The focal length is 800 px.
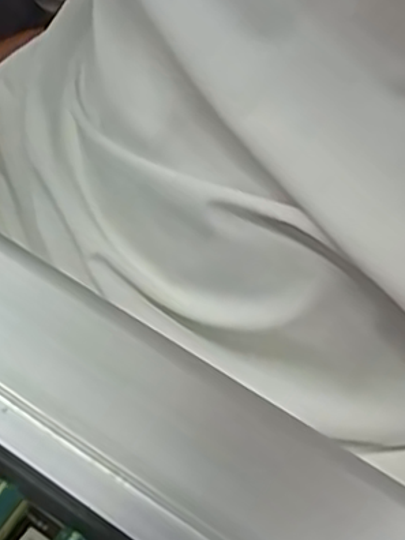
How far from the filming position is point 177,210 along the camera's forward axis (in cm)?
34.1

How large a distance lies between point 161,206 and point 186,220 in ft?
0.05

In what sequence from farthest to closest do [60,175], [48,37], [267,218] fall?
1. [48,37]
2. [60,175]
3. [267,218]

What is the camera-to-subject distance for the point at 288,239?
0.32m

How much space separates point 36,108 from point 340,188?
7.51 inches

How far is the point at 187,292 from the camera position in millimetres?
350

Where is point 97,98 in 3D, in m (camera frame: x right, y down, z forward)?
(-0.049, -0.078, 0.372)

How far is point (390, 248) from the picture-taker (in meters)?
0.29

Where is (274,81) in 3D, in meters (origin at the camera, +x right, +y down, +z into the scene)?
(0.025, -0.066, 0.293)

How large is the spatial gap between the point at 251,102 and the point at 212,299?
3.44 inches

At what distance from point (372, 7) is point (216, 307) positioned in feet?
0.45

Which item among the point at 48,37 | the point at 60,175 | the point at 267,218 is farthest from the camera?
the point at 48,37

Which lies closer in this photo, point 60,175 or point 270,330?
point 270,330

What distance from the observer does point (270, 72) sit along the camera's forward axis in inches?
11.53

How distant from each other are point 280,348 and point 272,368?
11mm

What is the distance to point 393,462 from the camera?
13.92 inches

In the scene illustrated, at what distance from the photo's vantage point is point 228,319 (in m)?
0.35

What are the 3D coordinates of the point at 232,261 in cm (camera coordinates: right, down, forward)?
(1.2, -0.3, 33.5)

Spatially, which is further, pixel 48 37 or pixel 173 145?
pixel 48 37

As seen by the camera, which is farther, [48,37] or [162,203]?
[48,37]

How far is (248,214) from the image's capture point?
1.062ft

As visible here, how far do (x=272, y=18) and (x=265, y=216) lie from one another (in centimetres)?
7.4

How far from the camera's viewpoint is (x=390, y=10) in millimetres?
256
